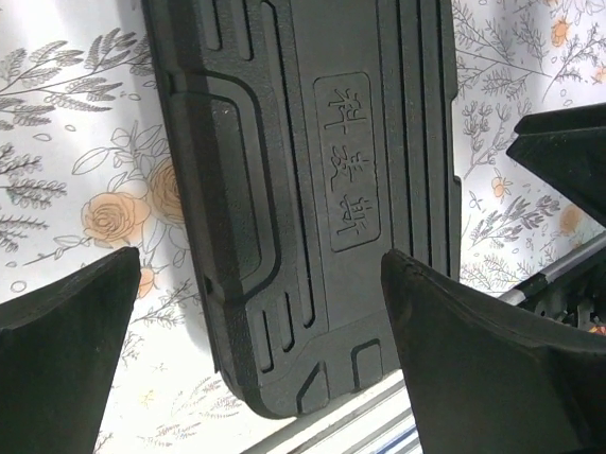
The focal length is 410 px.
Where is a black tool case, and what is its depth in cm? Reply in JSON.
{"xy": [305, 56], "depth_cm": 17.0}
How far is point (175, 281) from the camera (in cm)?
23.3
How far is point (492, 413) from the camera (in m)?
0.077
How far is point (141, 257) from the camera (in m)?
0.223
